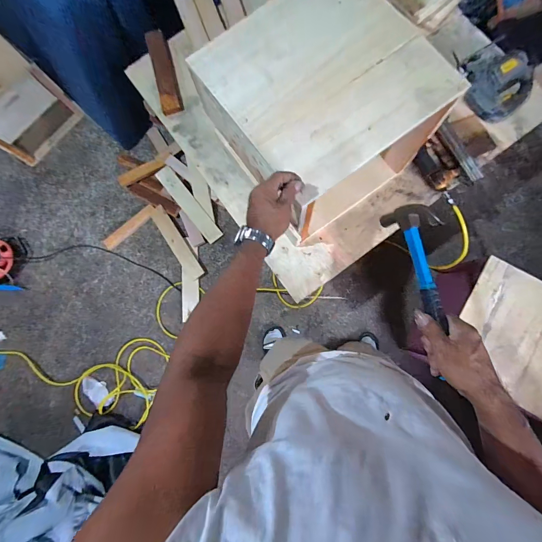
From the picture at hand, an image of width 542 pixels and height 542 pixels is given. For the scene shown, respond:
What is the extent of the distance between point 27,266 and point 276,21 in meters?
1.599

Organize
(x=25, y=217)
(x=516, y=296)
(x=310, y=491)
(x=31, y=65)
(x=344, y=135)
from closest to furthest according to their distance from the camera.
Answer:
(x=310, y=491) → (x=344, y=135) → (x=516, y=296) → (x=31, y=65) → (x=25, y=217)

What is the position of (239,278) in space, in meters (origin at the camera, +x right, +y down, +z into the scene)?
(-0.044, 0.011, 0.408)

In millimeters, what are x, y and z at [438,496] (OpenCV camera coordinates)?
(123, 166, 215)

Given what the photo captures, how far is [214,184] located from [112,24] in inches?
37.00

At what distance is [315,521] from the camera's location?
0.176 metres

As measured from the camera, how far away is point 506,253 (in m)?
1.422

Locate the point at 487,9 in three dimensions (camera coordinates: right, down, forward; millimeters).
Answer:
(1096, -1326, 1485)

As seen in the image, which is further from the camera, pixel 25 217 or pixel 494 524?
pixel 25 217

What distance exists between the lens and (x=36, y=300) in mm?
1481

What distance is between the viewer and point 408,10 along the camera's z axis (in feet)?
3.049

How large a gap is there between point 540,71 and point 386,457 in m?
2.112

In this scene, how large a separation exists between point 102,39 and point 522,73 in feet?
5.163

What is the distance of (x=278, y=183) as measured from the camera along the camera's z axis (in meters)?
0.479

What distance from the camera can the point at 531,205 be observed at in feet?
4.733

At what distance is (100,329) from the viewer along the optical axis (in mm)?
1448

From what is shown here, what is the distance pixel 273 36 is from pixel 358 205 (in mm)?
485

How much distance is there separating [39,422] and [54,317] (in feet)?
1.700

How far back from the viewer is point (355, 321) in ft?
4.416

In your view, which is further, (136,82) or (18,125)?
(18,125)

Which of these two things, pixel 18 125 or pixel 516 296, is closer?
pixel 516 296

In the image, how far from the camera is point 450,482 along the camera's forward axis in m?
0.233

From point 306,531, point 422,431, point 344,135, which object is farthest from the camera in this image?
point 344,135
